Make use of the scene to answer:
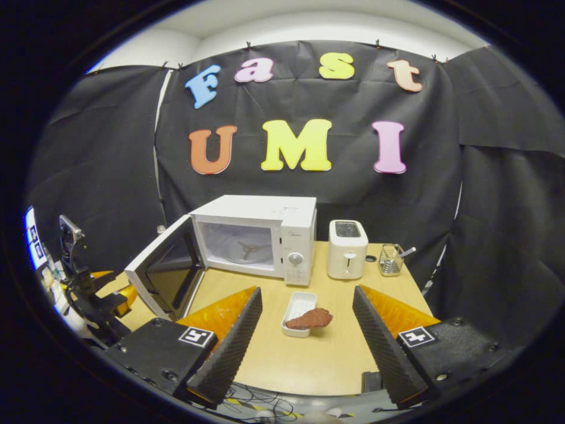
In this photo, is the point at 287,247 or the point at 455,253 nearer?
the point at 287,247

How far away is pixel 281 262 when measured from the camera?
58.7cm

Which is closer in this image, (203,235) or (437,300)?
(203,235)

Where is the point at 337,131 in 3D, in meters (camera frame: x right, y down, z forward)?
(0.269, -0.470, 0.850)

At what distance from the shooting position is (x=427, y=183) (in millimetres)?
755

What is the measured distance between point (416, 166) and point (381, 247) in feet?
1.662

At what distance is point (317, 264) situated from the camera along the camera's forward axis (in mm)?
705

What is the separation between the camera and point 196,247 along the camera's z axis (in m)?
0.603

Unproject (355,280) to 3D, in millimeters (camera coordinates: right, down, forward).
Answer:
(252, 274, 583)

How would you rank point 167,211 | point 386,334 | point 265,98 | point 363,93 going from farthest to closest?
1. point 167,211
2. point 265,98
3. point 363,93
4. point 386,334

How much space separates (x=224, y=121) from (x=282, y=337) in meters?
1.158

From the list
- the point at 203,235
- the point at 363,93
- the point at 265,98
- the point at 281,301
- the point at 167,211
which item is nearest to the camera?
the point at 281,301

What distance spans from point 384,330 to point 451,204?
3.587 feet

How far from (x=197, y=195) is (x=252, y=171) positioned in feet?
1.339

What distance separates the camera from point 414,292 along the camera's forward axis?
468mm

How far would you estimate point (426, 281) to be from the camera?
89.2 cm

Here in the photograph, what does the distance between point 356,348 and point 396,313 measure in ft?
1.260

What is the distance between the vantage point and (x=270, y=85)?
0.842m

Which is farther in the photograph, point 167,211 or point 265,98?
point 167,211

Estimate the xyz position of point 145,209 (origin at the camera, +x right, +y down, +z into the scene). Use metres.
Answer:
(-0.778, -0.020, 0.856)

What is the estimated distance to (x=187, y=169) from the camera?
1071mm

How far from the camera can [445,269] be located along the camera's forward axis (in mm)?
765

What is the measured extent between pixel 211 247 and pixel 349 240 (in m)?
0.526
